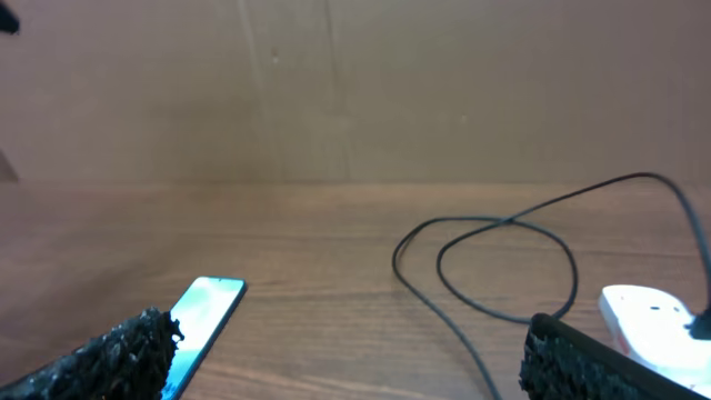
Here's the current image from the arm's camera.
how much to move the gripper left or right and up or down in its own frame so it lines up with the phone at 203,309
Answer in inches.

6.9 in left, then 8.7 in down

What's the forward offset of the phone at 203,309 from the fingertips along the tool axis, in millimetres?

255 mm

